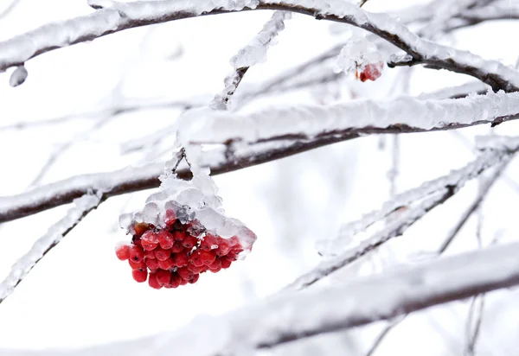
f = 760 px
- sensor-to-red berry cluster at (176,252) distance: 0.463 meters
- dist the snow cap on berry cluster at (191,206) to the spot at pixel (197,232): 0.027 meters
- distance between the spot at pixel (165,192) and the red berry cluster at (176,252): 0.039 meters
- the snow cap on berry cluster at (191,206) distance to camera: 0.441 meters
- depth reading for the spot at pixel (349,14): 0.414 meters
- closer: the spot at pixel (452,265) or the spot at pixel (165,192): the spot at pixel (452,265)
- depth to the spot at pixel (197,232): 0.462 meters
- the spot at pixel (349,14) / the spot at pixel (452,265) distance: 0.187 meters
